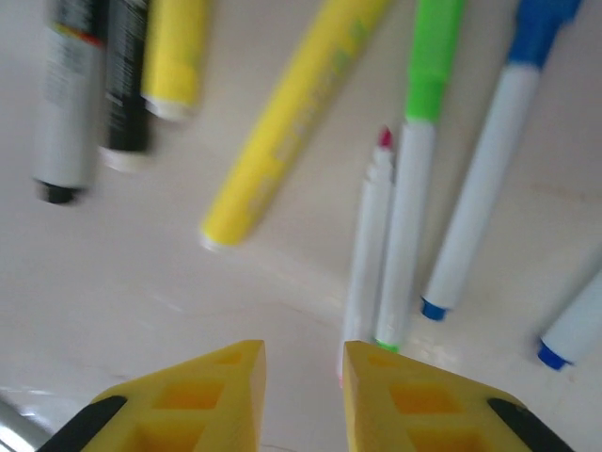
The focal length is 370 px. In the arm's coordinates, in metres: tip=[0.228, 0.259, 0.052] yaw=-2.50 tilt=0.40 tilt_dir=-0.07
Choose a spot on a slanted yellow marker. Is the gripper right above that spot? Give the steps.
Slanted yellow marker: at (287, 127)
Spot straight below the gripper: (337, 301)
Offset right in the picture ≈ -0.014 m
Offset up in the picture ≈ 0.058 m
Picture right, in the arm's axes = (cos(yaw), sin(yaw)) = (cos(-2.50), sin(-2.50)) = (-0.801, -0.598)
Picture up, in the arm's axes = (-sin(yaw), cos(yaw)) = (0.598, -0.801)
Move = offset right × picture right + offset up × picture up = -0.014 × (-0.801, -0.598) + 0.058 × (0.598, -0.801) = (0.046, -0.038) m
Target = tip + move = (0.228, 0.259) + (0.046, -0.038) = (0.274, 0.221) m
Distance to move = √(0.046² + (-0.038)²) = 0.060 m
Lined up (within 0.02 m)? 0.060 ≥ 0.02, so no
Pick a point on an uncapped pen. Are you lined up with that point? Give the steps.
Uncapped pen: at (369, 254)
Spot straight below the gripper: (337, 301)
Offset right in the picture ≈ 0.011 m
Offset up in the picture ≈ 0.018 m
Picture right, in the arm's axes = (cos(yaw), sin(yaw)) = (cos(-2.50), sin(-2.50)) = (-0.801, -0.598)
Picture up, in the arm's axes = (-sin(yaw), cos(yaw)) = (0.598, -0.801)
Move = offset right × picture right + offset up × picture up = 0.011 × (-0.801, -0.598) + 0.018 × (0.598, -0.801) = (0.002, -0.021) m
Target = tip + move = (0.228, 0.259) + (0.002, -0.021) = (0.230, 0.238) m
Distance to move = √(0.002² + (-0.021)²) = 0.021 m
Lined up (within 0.02 m)? 0.021 ≥ 0.02, so no
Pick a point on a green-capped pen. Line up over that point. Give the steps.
Green-capped pen: at (409, 235)
Spot straight below the gripper: (337, 301)
Offset right in the picture ≈ 0.023 m
Offset up in the picture ≈ 0.025 m
Picture right, in the arm's axes = (cos(yaw), sin(yaw)) = (cos(-2.50), sin(-2.50)) = (-0.801, -0.598)
Picture up, in the arm's axes = (-sin(yaw), cos(yaw)) = (0.598, -0.801)
Move = offset right × picture right + offset up × picture up = 0.023 × (-0.801, -0.598) + 0.025 × (0.598, -0.801) = (-0.003, -0.034) m
Target = tip + move = (0.228, 0.259) + (-0.003, -0.034) = (0.225, 0.225) m
Distance to move = √((-0.003)² + (-0.034)²) = 0.034 m
Lined up already (within 0.02 m)? 0.034 ≥ 0.02, so no
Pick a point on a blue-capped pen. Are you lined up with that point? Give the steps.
Blue-capped pen: at (482, 188)
Spot straight below the gripper: (337, 301)
Offset right in the picture ≈ 0.042 m
Offset up in the picture ≈ 0.041 m
Picture right, in the arm's axes = (cos(yaw), sin(yaw)) = (cos(-2.50), sin(-2.50)) = (-0.801, -0.598)
Picture up, in the arm's axes = (-sin(yaw), cos(yaw)) = (0.598, -0.801)
Move = offset right × picture right + offset up × picture up = 0.042 × (-0.801, -0.598) + 0.041 × (0.598, -0.801) = (-0.009, -0.058) m
Target = tip + move = (0.228, 0.259) + (-0.009, -0.058) = (0.219, 0.201) m
Distance to move = √((-0.009)² + (-0.058)²) = 0.059 m
Lined up (within 0.02 m)? 0.059 ≥ 0.02, so no
